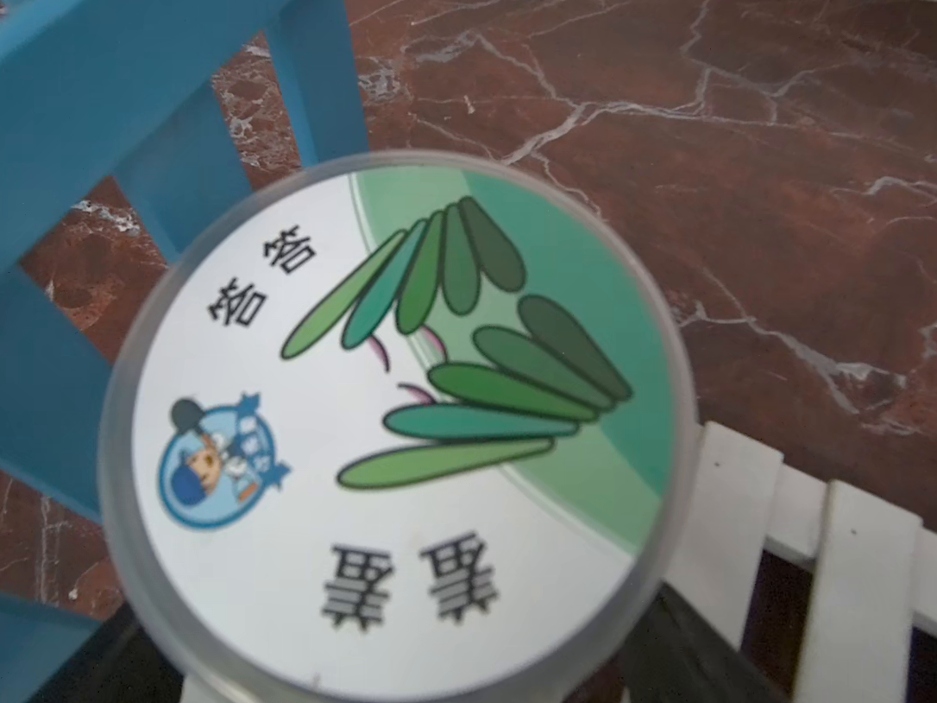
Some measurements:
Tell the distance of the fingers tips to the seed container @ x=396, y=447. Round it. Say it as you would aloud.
Four centimetres.

